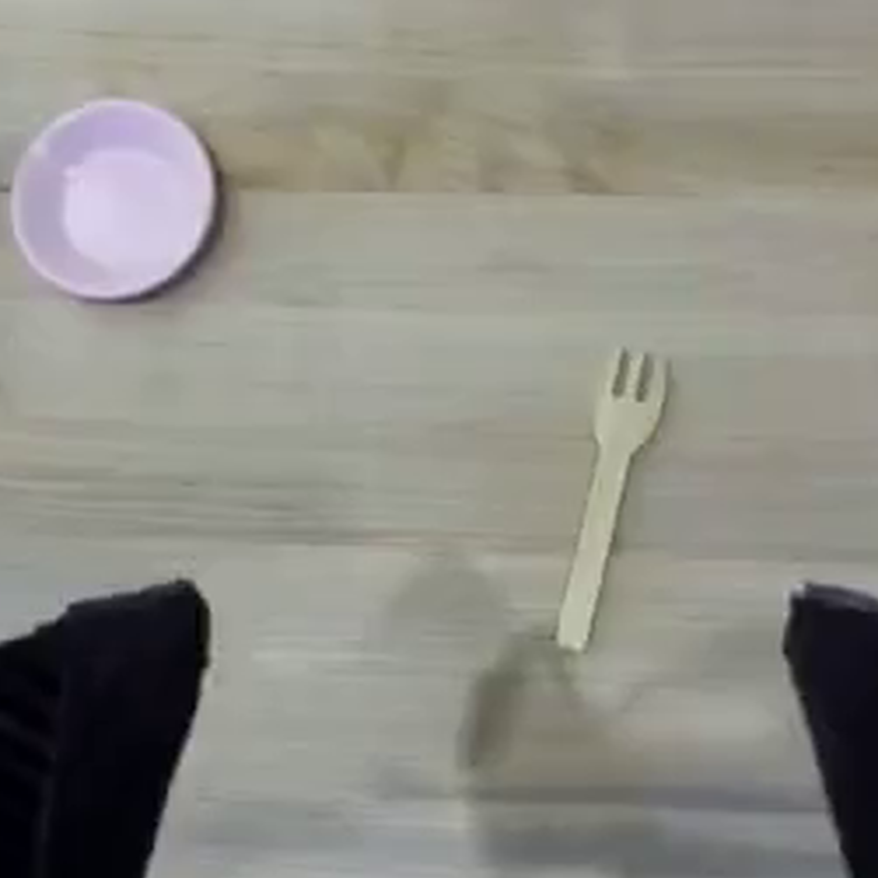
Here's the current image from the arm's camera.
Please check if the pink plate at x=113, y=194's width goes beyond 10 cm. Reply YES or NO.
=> NO
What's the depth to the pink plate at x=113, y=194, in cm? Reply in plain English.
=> The z-distance from the camera to the pink plate at x=113, y=194 is 49.3 cm.
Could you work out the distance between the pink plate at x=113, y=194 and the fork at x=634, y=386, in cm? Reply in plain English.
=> The actual distance between the pink plate at x=113, y=194 and the fork at x=634, y=386 is close to 21.4 cm.
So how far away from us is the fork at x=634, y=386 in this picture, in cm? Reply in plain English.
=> Along the camera's viewing axis, the fork at x=634, y=386 is 46.7 cm out.
